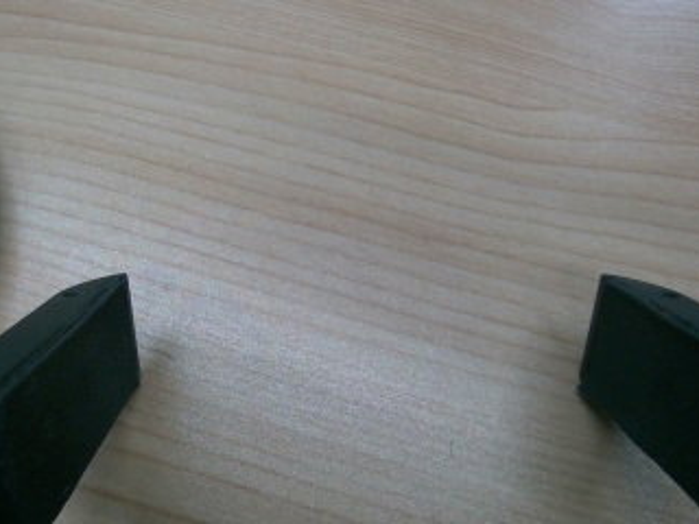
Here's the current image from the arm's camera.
[request] I need the actual distance from point column 571, row 439 to point column 180, row 265, not the on-screen one. In cm, please. Round it. Leave out the unit.
[reply] 9
[request] How far back from the lens is point column 575, row 313? In cm, please. Round it. Leave out the unit.
[reply] 11
[request] Depth reading at point column 496, row 450? In cm, please. Round it. Leave out the unit.
[reply] 9
[request] Point column 475, row 123 from point column 252, row 143, distance? In cm, please. Round it. Leave out the unit.
[reply] 6
[request] depth from camera for point column 475, row 123
In cm, please. Round it. Leave out the unit.
[reply] 13
[request] Let me know the depth of point column 433, row 134. In cm, please. Round it. Leave out the unit.
[reply] 13
